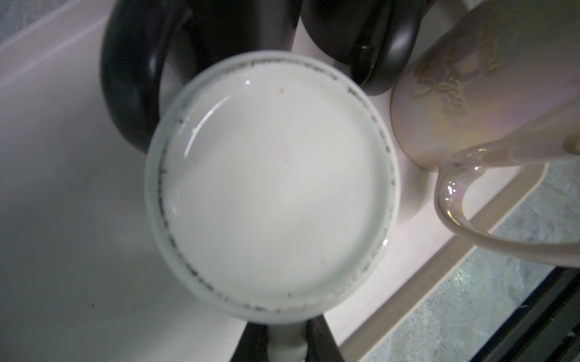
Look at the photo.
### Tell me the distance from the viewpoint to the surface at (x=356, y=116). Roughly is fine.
The camera is 6 centimetres from the surface at (x=356, y=116).

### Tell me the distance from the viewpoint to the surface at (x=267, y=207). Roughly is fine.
The camera is 6 centimetres from the surface at (x=267, y=207).

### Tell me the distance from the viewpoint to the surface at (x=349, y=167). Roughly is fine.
The camera is 7 centimetres from the surface at (x=349, y=167).

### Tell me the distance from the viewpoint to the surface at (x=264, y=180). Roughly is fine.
The camera is 6 centimetres from the surface at (x=264, y=180).

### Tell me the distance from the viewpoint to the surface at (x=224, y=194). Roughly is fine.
The camera is 6 centimetres from the surface at (x=224, y=194).

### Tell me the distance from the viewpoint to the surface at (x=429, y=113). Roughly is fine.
The camera is 12 centimetres from the surface at (x=429, y=113).

